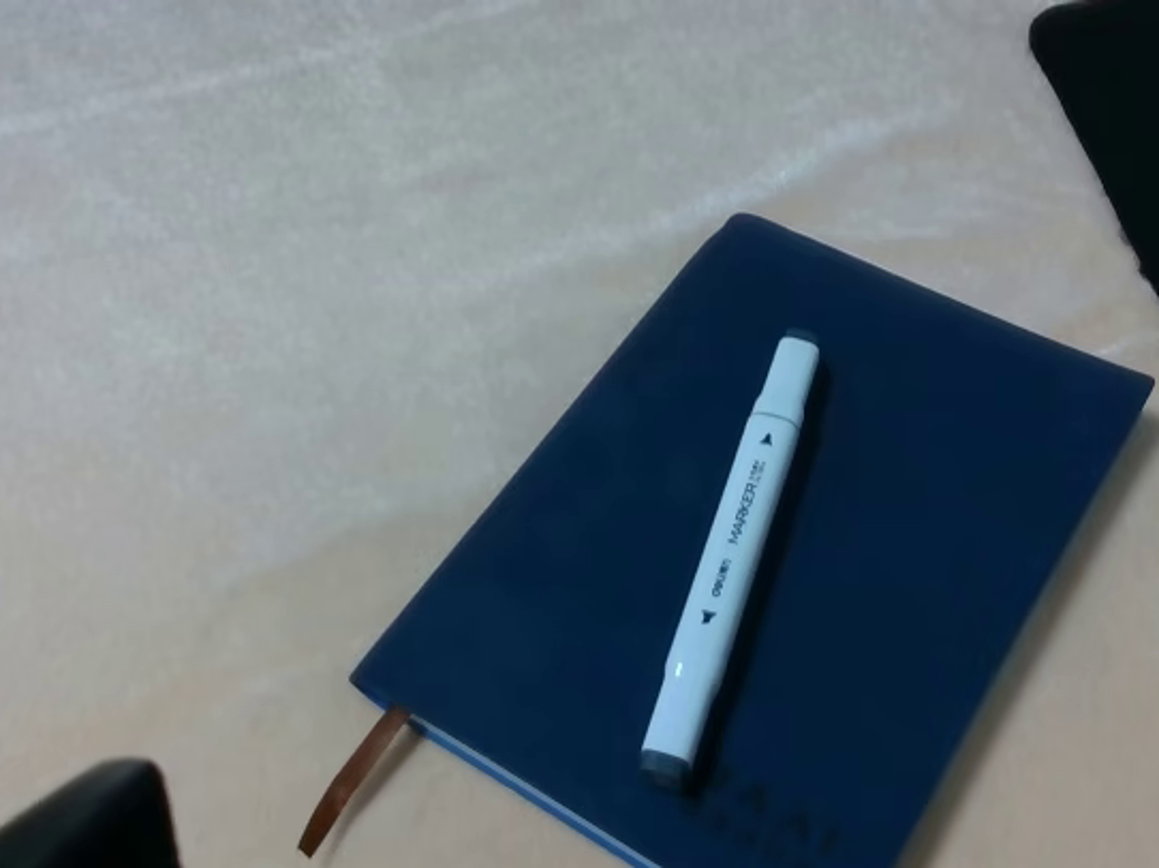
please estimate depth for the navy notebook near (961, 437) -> 39.6 centimeters.
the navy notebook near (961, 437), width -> 15.0 centimeters.
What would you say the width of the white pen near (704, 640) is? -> 1.6 centimeters.
